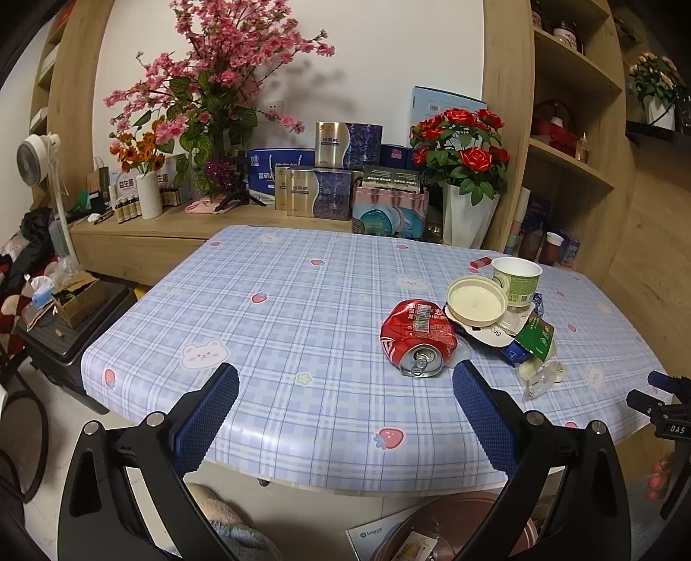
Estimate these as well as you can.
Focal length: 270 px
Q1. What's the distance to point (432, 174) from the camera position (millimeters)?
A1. 680mm, roughly.

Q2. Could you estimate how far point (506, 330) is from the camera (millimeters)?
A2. Looks like 316mm.

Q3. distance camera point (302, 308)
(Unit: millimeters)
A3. Around 408mm.

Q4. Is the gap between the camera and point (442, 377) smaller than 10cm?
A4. No.

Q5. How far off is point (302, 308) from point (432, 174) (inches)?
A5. ~21.5in

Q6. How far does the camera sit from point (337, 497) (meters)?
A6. Somewhere near 0.530m.

